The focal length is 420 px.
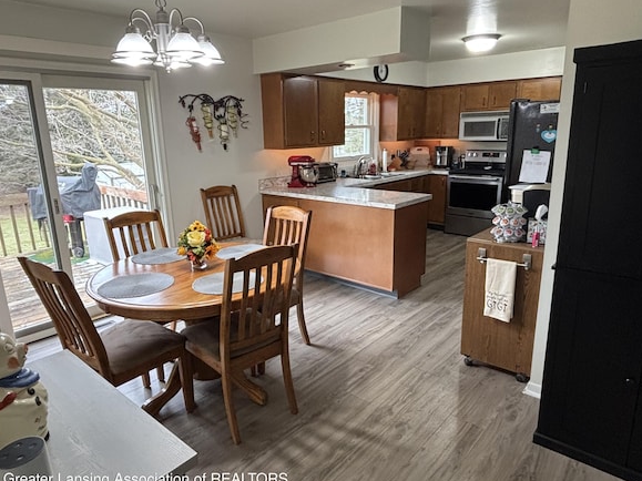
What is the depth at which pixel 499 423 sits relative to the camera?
221 centimetres

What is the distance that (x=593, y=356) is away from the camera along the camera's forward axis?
1821 mm

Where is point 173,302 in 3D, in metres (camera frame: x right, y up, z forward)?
(-0.70, -0.29, 2.01)

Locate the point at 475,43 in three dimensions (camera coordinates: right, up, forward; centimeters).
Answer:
(162, 207, 444)

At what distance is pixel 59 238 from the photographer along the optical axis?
3.27 metres

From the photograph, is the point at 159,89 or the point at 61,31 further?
the point at 159,89

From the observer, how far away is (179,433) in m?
2.18

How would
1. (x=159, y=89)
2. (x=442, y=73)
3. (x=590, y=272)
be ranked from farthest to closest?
(x=442, y=73) → (x=159, y=89) → (x=590, y=272)

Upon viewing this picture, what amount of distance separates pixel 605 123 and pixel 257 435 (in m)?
2.09

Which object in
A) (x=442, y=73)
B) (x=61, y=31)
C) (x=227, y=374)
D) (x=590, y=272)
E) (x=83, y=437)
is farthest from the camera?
(x=442, y=73)

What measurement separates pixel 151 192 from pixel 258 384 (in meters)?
2.10

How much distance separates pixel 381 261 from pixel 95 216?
2439mm

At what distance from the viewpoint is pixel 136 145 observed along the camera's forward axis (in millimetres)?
3651

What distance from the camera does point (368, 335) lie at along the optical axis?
3.20 meters

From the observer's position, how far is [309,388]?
2.55m

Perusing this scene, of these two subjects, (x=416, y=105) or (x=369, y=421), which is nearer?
(x=369, y=421)

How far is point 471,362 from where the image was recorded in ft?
9.05

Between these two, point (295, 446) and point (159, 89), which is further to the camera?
point (159, 89)

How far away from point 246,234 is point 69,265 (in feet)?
5.50

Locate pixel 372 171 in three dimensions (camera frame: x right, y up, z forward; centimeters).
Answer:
(70, 96, 582)

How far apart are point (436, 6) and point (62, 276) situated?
3.04 m

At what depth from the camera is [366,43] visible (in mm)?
3345

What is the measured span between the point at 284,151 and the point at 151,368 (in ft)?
10.4
